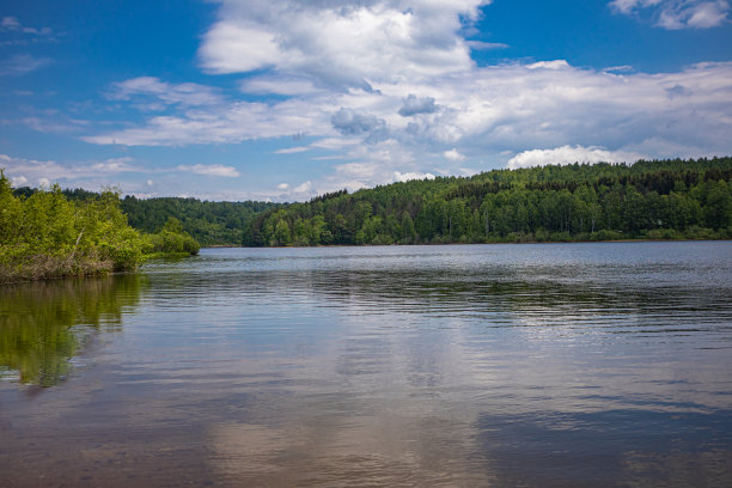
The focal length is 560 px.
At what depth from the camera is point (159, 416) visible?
10758mm

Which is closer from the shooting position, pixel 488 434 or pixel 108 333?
pixel 488 434

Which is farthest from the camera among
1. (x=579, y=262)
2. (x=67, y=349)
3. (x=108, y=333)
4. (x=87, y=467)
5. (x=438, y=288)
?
(x=579, y=262)

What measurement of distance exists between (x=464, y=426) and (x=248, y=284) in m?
38.9

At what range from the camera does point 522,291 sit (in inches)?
1439

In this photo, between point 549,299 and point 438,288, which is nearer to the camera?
point 549,299

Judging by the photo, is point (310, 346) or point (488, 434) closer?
point (488, 434)

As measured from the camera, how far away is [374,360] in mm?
15953

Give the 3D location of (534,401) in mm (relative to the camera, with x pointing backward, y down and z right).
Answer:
(-11695, 3302, 3528)

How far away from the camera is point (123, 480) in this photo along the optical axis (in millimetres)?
7875

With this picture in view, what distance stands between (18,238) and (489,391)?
45711 mm

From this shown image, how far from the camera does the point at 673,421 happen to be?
10305mm

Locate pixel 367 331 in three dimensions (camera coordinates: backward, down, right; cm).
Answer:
(-2120, 335, 7)

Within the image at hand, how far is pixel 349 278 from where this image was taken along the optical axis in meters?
53.1

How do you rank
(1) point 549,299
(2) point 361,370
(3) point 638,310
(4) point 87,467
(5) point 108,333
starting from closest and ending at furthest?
(4) point 87,467 < (2) point 361,370 < (5) point 108,333 < (3) point 638,310 < (1) point 549,299

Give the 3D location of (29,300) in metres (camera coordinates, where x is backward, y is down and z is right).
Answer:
(-33.28, 3.39, -20.11)

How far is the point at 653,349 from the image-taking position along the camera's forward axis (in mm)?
17016

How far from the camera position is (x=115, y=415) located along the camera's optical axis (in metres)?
10.8

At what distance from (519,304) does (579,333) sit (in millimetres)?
8990

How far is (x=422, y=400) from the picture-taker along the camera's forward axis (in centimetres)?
1185

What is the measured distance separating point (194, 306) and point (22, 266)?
84.0ft

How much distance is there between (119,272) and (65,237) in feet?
60.5

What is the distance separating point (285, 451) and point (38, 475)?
3542 mm
